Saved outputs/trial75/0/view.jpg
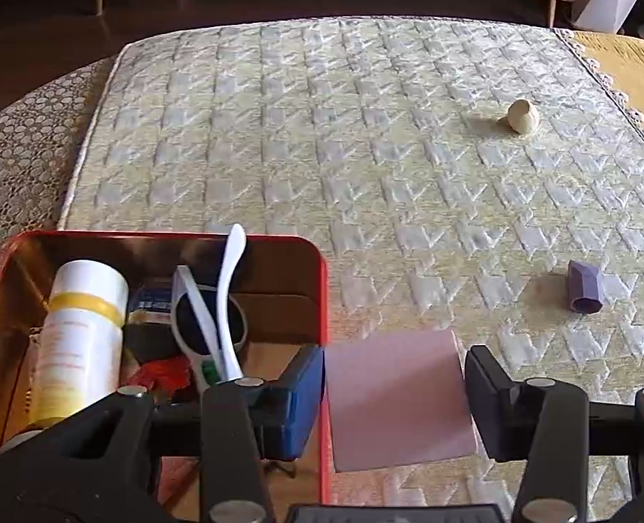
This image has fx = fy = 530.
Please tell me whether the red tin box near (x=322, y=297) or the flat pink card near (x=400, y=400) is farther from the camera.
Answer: red tin box
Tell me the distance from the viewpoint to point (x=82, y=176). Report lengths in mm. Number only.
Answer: 397
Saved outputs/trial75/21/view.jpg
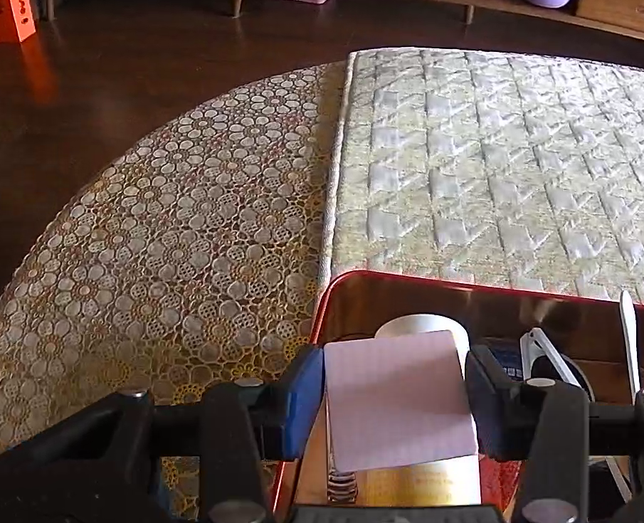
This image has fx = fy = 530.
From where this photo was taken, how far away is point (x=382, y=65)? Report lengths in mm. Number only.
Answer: 467
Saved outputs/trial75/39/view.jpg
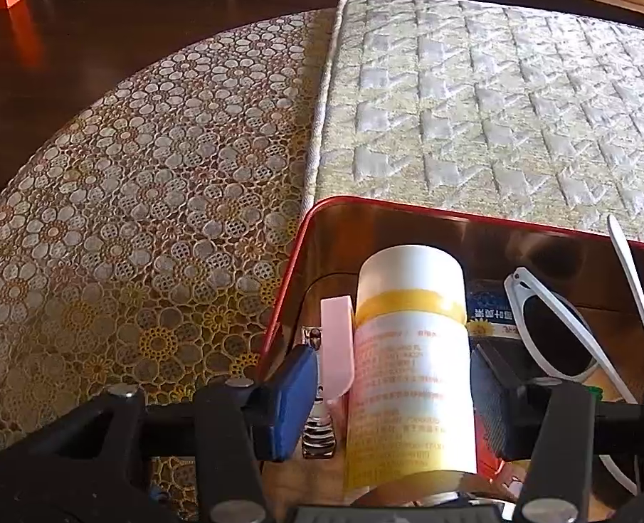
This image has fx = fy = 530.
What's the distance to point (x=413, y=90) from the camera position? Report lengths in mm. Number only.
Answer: 370
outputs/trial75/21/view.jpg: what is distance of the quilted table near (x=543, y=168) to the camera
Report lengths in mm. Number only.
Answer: 382
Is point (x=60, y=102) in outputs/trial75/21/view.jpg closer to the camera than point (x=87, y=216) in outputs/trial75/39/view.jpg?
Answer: no
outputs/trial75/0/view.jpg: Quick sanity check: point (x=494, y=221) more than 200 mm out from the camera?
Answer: yes
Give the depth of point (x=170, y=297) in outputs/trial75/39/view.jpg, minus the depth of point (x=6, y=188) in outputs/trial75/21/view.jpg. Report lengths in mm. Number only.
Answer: -908
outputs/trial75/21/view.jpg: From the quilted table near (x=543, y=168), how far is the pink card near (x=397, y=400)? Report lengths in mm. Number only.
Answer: 315
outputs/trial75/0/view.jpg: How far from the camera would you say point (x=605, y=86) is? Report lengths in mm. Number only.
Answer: 500
